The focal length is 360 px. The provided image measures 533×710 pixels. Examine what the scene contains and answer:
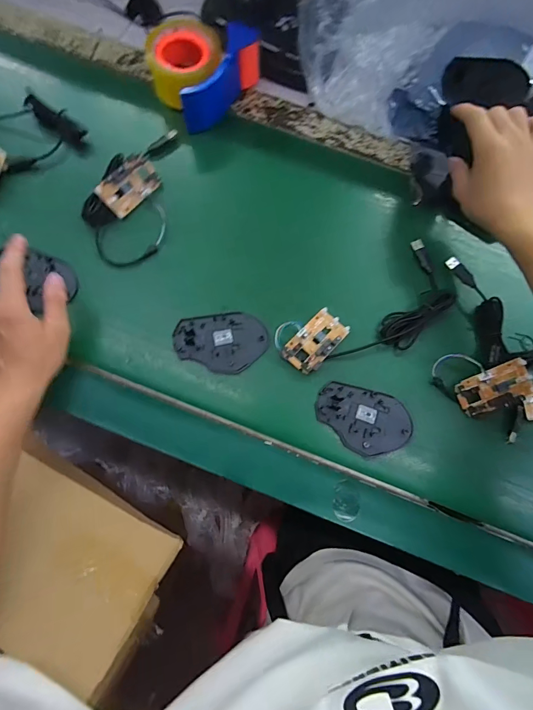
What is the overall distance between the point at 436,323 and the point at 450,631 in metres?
0.380

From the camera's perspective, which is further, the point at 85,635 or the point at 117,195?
the point at 117,195

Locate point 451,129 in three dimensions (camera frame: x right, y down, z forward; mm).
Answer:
(244, -299, 472)

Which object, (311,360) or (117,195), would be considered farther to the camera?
(117,195)

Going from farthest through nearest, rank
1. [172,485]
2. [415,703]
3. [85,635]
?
[172,485]
[85,635]
[415,703]

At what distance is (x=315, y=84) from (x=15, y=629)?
2.363 feet

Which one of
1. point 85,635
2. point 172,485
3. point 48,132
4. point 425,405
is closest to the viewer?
point 85,635

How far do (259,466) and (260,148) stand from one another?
0.432m

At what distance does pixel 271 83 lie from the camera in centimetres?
53.6

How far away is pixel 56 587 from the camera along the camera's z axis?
1.163ft

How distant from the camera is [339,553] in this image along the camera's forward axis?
531 mm

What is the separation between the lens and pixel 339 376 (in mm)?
424

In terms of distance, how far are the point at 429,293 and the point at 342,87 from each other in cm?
31.9

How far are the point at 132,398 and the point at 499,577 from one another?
1.452 ft

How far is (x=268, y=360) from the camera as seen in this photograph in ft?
1.398

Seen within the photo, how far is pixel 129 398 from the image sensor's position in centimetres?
41.4

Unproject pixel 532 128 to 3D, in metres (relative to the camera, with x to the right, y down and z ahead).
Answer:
(0.291, -0.248, 0.391)

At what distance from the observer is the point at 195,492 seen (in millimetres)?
1060

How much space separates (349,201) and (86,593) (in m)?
0.556

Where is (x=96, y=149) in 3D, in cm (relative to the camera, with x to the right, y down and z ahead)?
(-24.3, -29.4, 51.1)

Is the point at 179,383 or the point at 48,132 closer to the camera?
the point at 179,383

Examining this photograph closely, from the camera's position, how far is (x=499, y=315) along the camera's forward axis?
1.437ft

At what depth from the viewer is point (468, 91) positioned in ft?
1.685
